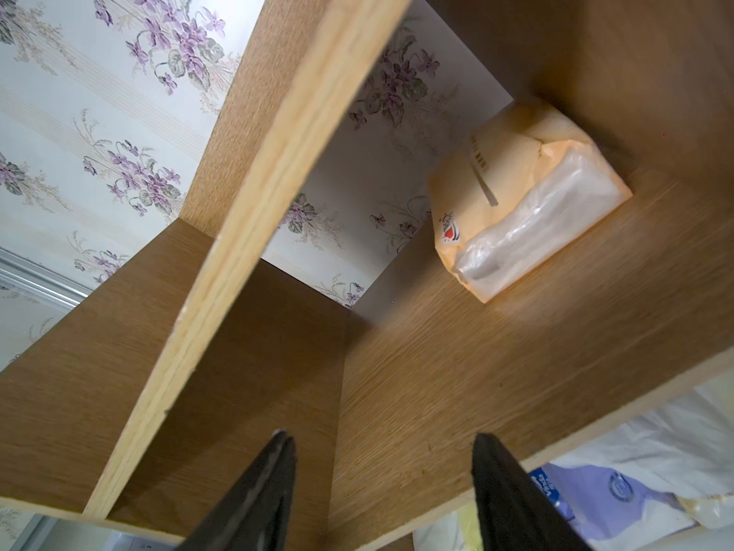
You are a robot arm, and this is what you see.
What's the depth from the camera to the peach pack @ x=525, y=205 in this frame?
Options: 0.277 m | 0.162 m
0.162 m

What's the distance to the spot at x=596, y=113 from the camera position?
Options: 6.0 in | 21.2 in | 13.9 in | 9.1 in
6.0 in

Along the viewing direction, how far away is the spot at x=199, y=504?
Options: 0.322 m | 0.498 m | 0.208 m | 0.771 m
0.208 m

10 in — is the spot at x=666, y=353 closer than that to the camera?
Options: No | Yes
Yes

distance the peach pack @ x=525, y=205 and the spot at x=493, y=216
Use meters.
0.018 m

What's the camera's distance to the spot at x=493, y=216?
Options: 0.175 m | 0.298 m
0.175 m

